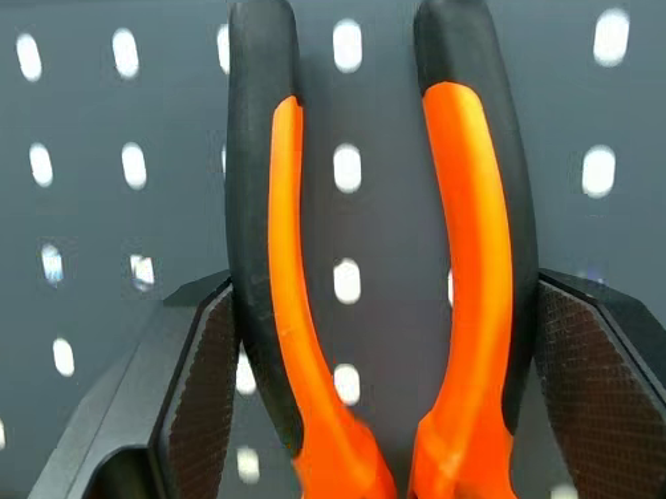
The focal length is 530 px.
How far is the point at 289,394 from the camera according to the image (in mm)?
84

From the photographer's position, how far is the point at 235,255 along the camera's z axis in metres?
0.086

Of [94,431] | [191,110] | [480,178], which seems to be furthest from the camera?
[191,110]

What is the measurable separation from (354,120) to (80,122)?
5.8cm

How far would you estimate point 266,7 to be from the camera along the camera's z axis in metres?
0.086

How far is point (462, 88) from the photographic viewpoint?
3.29 inches

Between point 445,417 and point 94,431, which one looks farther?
point 445,417

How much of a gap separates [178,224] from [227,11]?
44 millimetres

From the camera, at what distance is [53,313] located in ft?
0.385

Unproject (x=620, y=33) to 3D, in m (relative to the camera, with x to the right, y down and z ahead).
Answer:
(0.053, -0.040, 0.096)

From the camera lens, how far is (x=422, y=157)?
103 mm

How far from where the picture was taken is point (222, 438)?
7.9 centimetres

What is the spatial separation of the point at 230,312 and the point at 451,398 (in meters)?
0.039

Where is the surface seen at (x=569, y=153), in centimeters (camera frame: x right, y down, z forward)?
(4.6, -1.9, 10.1)

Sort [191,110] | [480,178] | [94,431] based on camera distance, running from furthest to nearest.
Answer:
[191,110], [480,178], [94,431]

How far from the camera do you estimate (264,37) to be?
0.282 feet

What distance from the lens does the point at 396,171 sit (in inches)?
4.11

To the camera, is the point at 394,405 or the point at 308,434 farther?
the point at 394,405

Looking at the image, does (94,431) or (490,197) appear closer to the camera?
(94,431)

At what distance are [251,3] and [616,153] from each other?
2.88 inches

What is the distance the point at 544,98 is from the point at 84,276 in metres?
0.103

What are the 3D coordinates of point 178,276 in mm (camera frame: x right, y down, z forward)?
(-33, 6, 112)

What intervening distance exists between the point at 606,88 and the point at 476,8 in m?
0.032
